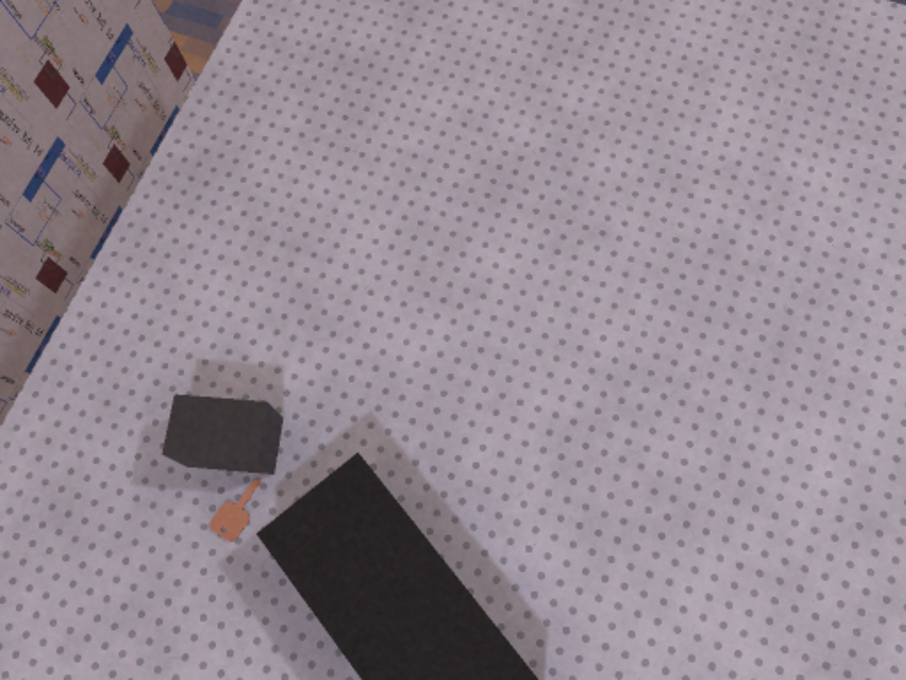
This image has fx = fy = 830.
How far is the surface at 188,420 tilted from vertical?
90°
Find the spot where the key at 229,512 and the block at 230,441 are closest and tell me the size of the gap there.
0.4 cm
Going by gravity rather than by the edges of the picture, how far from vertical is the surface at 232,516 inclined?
89°
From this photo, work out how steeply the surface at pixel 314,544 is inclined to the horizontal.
0°
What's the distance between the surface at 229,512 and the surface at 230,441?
6.1 cm
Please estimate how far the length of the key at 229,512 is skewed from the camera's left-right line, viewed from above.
57°
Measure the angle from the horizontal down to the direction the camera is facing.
71°
